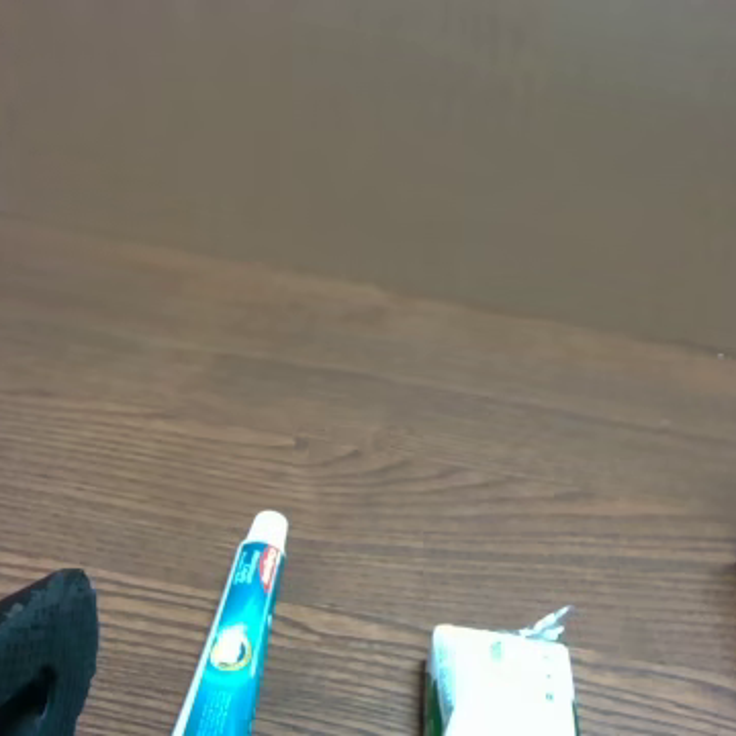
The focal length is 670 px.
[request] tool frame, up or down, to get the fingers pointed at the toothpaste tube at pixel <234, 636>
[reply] down
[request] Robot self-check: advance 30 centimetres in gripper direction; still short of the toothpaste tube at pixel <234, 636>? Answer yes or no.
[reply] no
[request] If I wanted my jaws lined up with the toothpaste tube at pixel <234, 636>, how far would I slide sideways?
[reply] left: 7.4 centimetres
